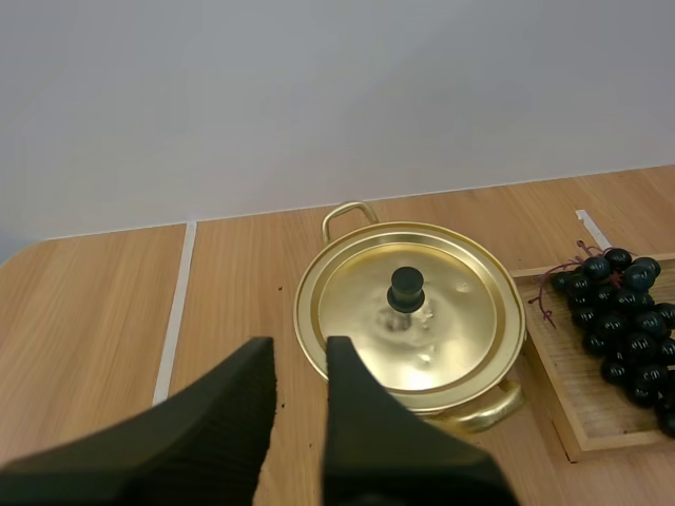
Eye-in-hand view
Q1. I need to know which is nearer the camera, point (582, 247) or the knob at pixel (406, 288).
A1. the knob at pixel (406, 288)

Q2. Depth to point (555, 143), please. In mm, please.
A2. 466mm

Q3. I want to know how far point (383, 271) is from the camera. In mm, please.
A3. 332mm

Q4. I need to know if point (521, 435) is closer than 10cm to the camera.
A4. no

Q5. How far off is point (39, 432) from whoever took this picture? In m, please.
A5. 0.336m

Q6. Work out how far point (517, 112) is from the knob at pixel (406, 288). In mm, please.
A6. 262mm

